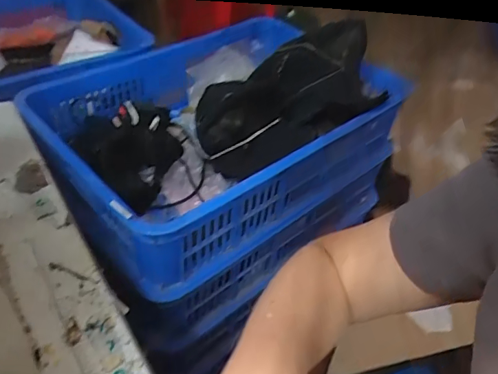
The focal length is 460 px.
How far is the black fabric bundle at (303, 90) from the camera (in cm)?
78.1
